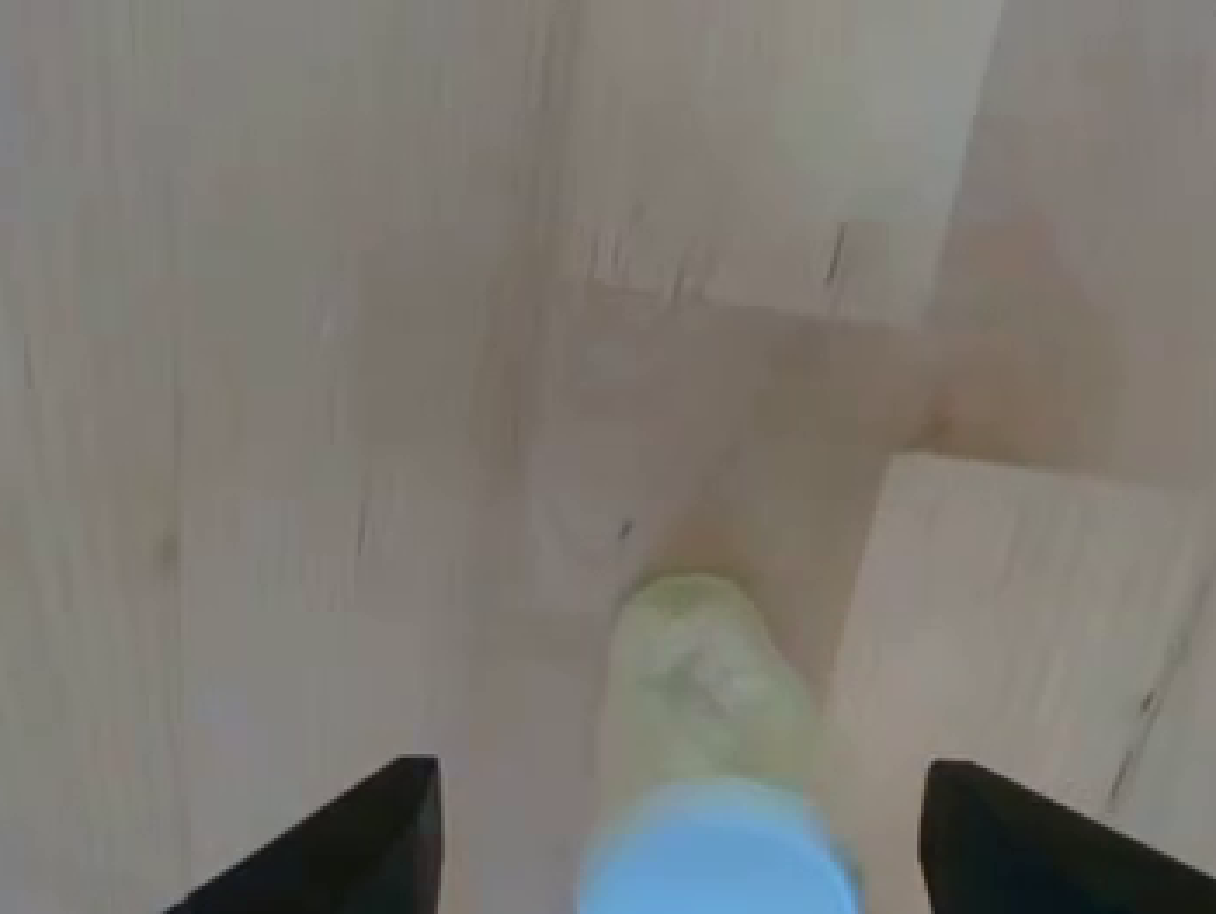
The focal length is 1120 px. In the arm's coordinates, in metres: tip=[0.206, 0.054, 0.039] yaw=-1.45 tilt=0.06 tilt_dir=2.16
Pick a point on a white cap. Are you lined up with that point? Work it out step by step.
White cap: pixel (724, 908)
Where the gripper would land: (685, 801)
Error right in the picture ~ 0.003 m
Error up in the picture ~ -0.005 m
Picture right, in the arm's axes = (cos(yaw), sin(yaw)) = (cos(-1.45), sin(-1.45)) = (0.121, -0.993)
Picture up, in the arm's axes = (-sin(yaw), cos(yaw)) = (0.993, 0.121)
Move = error right * picture right + error up * picture up = 0.003 * (0.121, -0.993) + (-0.005) * (0.993, 0.121) = (-0.005, -0.004) m
Target = tip + move = (0.206, 0.054) + (-0.005, -0.004) = (0.201, 0.050) m
Distance to move = sqrt((-0.005)**2 + (-0.004)**2) = 0.006 m
Lined up (within 0.02 m)? 0.006 < 0.02, so yes
